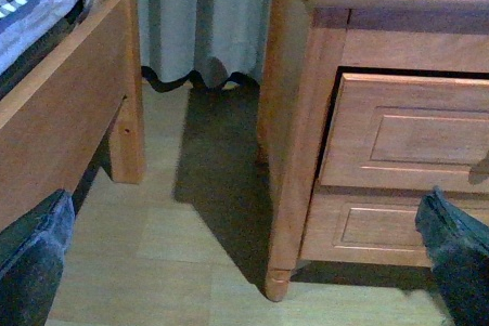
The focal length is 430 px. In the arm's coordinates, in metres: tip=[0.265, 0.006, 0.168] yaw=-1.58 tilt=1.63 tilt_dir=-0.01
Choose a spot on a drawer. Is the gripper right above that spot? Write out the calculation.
Drawer: at (468, 135)
Going straight down, the gripper lands: below the image
Error right in the image ≈ 0.277 m
Error up in the image ≈ 0.318 m
Image right, in the arm's axes = (cos(yaw), sin(yaw)) = (cos(-1.58), sin(-1.58)) = (-0.009, -1.000)
Image up, in the arm's axes = (-sin(yaw), cos(yaw)) = (1.000, -0.009)
Move = error right × image right + error up × image up = 0.277 × (-0.009, -1.000) + 0.318 × (1.000, -0.009) = (0.316, -0.280) m
Target = tip + move = (0.265, 0.006) + (0.316, -0.280) = (0.581, -0.274) m
Distance to move = √(0.316² + (-0.280)²) = 0.422 m
Lined up (within 0.02 m)? 0.422 ≥ 0.02, so no
